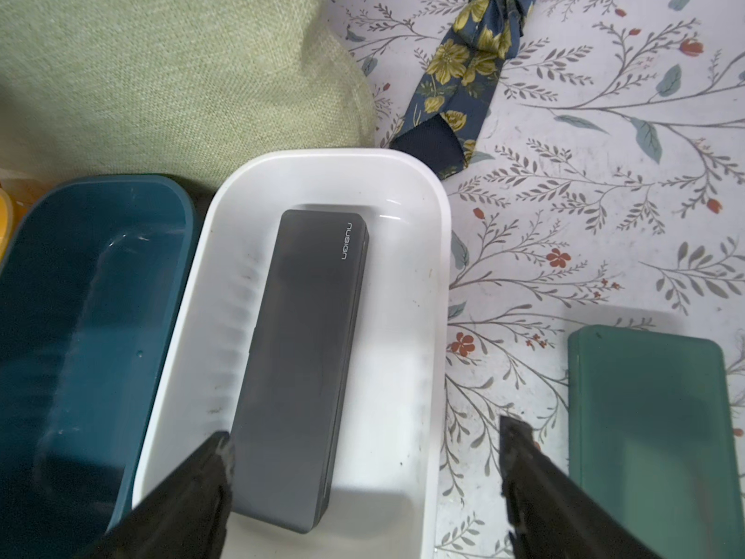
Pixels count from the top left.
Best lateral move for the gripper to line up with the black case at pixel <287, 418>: left.
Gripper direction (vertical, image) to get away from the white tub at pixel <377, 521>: up.
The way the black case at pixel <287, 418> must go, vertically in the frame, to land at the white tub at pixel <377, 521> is down.
